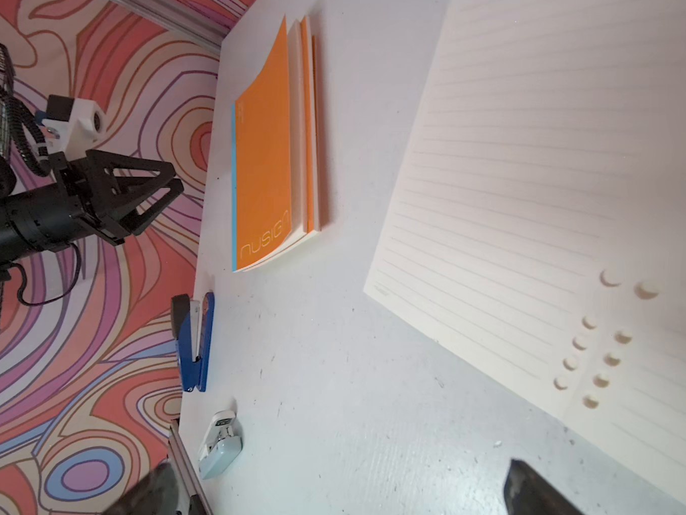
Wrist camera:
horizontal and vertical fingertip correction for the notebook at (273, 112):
left by 8.1 centimeters; up by 8.5 centimeters
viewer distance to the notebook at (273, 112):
36.7 centimeters
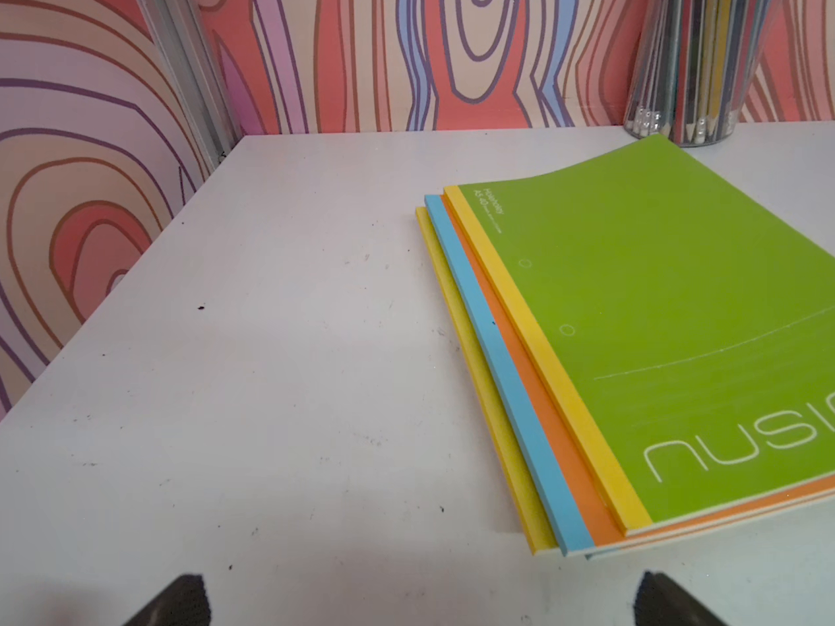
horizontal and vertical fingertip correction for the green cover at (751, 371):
right by 13.4 centimeters; up by 0.1 centimeters
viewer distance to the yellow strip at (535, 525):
15.3 centimeters
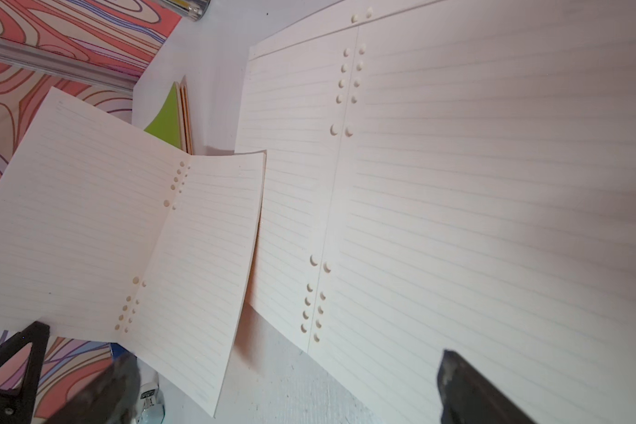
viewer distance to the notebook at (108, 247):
33.0 centimeters
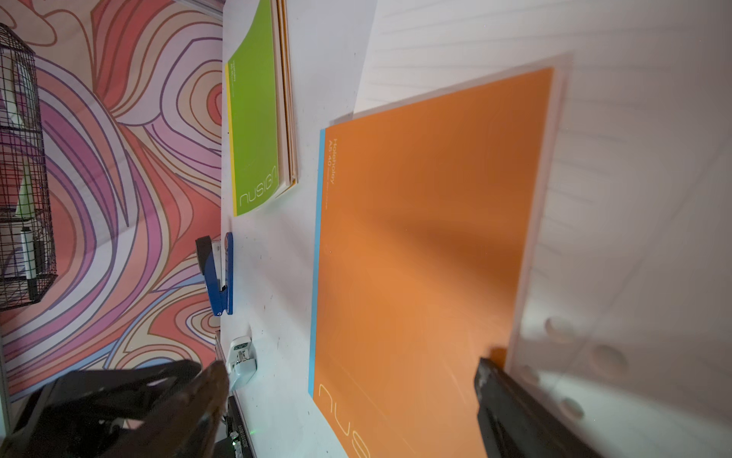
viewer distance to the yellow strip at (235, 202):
35.5 centimeters
